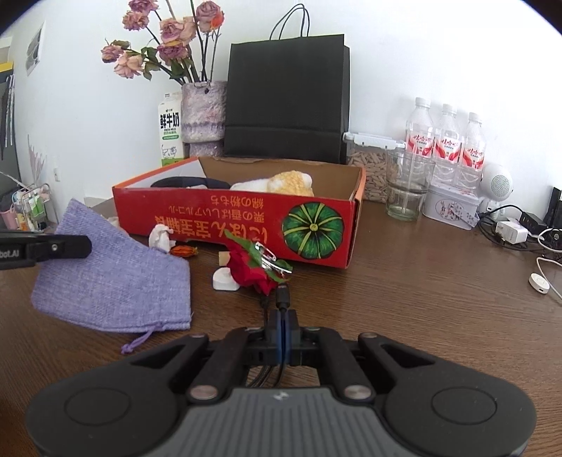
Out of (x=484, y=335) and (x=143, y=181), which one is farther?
(x=143, y=181)

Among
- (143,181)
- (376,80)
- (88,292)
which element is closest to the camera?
(88,292)

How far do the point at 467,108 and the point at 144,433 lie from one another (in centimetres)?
66.0

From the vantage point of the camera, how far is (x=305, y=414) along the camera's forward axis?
4.8cm

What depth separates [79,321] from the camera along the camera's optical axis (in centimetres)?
14.7

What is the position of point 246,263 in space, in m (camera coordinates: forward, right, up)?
(0.216, -0.030, -0.008)

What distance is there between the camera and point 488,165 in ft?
1.331

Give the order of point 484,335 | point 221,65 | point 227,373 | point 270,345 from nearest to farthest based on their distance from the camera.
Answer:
point 227,373 → point 270,345 → point 484,335 → point 221,65

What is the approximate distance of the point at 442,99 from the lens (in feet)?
1.352

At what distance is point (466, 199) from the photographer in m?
0.375

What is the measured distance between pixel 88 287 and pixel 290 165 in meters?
0.373

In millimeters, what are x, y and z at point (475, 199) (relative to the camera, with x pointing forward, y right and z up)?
(367, 344, 97)

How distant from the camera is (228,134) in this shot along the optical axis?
518mm

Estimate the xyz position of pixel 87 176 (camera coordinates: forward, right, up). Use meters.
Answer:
(0.958, -0.937, 0.370)

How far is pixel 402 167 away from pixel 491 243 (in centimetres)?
21.3

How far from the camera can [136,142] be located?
2.496ft

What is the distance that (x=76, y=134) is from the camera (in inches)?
34.10

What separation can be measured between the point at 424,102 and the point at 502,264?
13.42 inches

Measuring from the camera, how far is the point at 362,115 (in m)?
0.503

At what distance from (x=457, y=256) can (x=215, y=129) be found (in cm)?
53.9

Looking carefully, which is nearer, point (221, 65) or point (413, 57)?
point (413, 57)

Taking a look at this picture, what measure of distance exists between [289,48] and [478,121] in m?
0.413

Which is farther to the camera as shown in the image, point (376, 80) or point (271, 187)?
point (376, 80)
